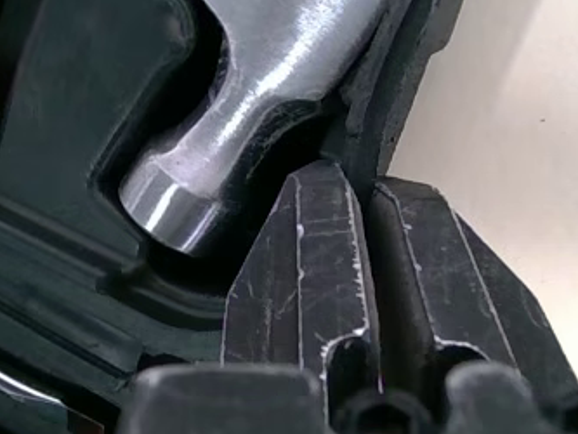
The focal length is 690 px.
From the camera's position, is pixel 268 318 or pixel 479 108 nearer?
pixel 268 318

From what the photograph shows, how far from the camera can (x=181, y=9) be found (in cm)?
11.2

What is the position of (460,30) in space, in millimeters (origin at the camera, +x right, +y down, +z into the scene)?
(32, -35, 124)

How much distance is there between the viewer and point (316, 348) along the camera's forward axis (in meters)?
0.063

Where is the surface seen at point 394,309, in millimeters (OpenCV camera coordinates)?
(11, 10, 72)

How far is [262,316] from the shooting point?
0.228 ft

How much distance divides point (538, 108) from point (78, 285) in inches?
3.43

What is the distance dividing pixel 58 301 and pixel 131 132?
32 mm

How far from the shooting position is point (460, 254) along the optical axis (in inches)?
2.97

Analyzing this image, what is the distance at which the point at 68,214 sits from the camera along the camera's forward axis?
122 mm

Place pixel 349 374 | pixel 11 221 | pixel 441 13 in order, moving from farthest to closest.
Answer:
pixel 11 221
pixel 441 13
pixel 349 374

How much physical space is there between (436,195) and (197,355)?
0.047m

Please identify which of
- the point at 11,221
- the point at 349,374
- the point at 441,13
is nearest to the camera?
the point at 349,374

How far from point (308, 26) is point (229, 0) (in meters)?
0.015

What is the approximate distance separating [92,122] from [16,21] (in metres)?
0.028

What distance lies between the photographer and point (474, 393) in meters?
0.053

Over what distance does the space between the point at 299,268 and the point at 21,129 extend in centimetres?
7.3

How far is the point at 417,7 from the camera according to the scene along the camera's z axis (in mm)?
99

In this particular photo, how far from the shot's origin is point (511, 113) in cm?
12.3

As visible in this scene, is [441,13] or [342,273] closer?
[342,273]

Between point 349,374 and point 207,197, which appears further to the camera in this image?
point 207,197

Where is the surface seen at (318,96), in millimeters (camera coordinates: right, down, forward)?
(5, -19, 106)

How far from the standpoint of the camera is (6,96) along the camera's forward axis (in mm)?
130
